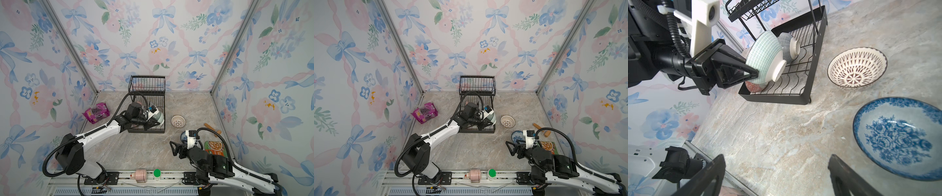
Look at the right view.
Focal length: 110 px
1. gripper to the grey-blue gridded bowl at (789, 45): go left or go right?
Going by the photo, right.
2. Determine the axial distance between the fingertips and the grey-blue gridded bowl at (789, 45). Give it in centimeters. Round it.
Around 38 centimeters forward.
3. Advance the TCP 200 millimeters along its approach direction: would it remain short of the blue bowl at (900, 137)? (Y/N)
N
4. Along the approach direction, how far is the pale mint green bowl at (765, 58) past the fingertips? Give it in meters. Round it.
0.16 meters more.
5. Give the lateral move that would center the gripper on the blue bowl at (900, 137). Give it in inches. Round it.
Around 9 inches to the right.
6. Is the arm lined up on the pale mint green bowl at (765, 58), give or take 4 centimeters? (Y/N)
N
